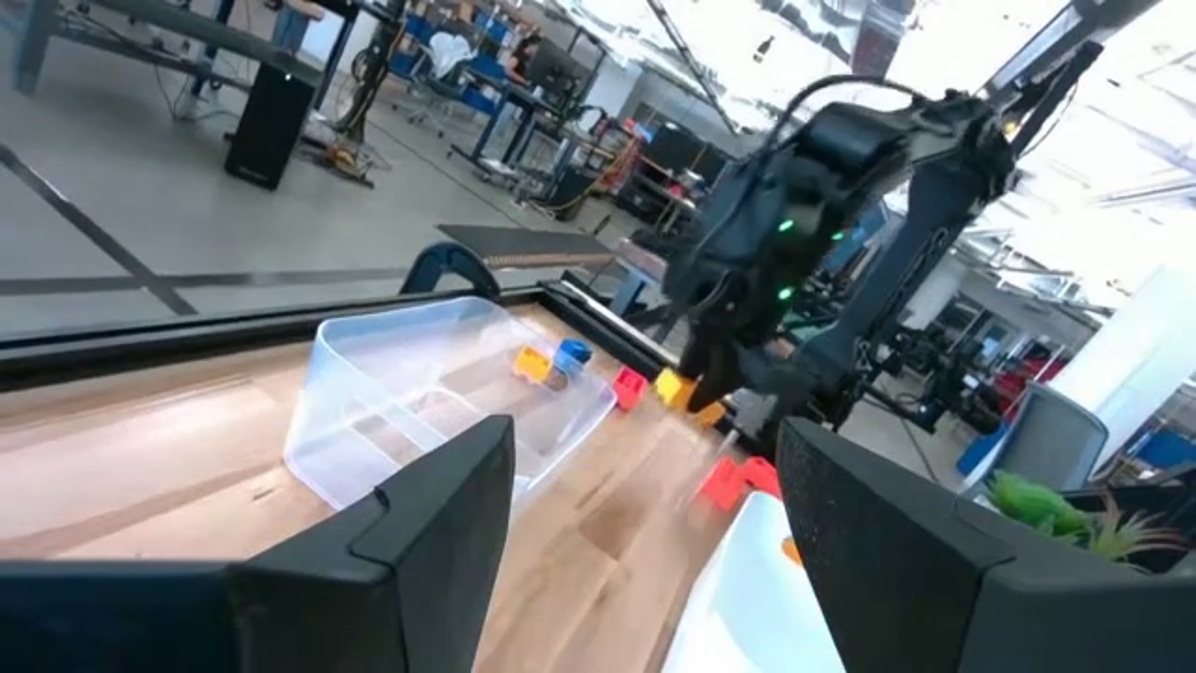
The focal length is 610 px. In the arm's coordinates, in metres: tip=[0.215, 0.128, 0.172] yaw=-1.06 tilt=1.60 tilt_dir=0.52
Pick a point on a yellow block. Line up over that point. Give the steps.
Yellow block: pixel (533, 365)
Where the gripper would land: below the image
Offset right in the image ≈ 0.002 m
Offset up in the image ≈ 0.366 m
Image right, in the arm's axes = (cos(yaw), sin(yaw)) = (cos(-1.06), sin(-1.06)) = (0.489, -0.872)
Image up, in the arm's axes = (-sin(yaw), cos(yaw)) = (0.872, 0.489)
Move = offset right * image right + offset up * image up = 0.002 * (0.489, -0.872) + 0.366 * (0.872, 0.489) = (0.320, 0.177) m
Target = tip + move = (0.215, 0.128) + (0.320, 0.177) = (0.535, 0.305) m
Distance to move = sqrt(0.320^2 + 0.177^2) = 0.366 m
Lined up to begin with (within 0.02 m)? 0.366 >= 0.02, so no
